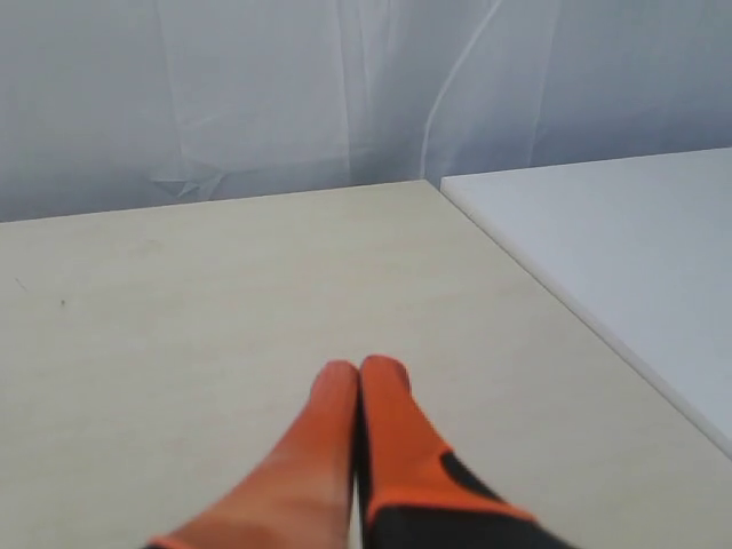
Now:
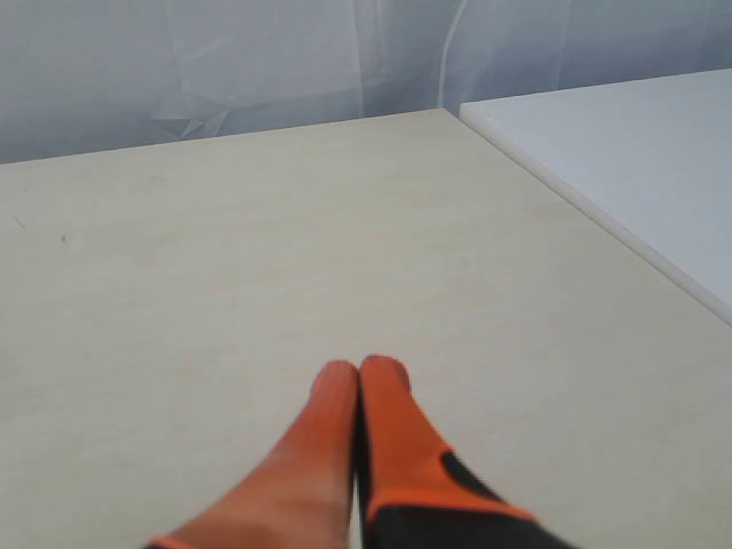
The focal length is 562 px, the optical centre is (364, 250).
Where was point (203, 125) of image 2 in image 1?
[197, 187]
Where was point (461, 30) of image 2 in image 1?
[443, 108]
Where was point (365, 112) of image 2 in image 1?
[352, 180]
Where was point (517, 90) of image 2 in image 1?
[494, 163]
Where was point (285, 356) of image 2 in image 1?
[272, 428]
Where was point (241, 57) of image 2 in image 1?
[238, 127]
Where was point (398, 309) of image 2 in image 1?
hidden
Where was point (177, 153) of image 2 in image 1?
[173, 216]
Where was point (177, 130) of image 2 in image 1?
[173, 191]
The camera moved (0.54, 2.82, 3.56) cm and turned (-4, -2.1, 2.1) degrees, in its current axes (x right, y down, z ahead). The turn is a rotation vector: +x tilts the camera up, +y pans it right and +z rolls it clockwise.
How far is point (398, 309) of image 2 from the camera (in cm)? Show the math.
Match in image 1: hidden, so can't triangulate
Depth by eye ≈ 40.0 cm
